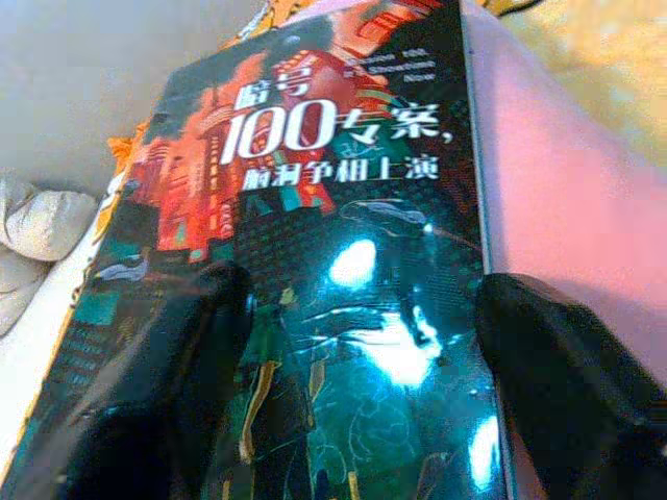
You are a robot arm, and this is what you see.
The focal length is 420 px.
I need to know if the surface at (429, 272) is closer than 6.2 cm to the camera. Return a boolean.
False
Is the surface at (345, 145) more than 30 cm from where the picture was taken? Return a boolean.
False
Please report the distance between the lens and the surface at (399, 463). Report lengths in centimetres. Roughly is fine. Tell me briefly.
The depth of the surface at (399, 463) is 9 cm.
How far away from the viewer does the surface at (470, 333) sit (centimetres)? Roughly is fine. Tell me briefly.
The camera is separated from the surface at (470, 333) by 10 cm.
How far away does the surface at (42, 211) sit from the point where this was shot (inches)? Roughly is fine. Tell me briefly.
The surface at (42, 211) sits 39 in from the camera.
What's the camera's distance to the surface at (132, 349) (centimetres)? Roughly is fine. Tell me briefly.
In camera coordinates, the surface at (132, 349) has a depth of 6 cm.
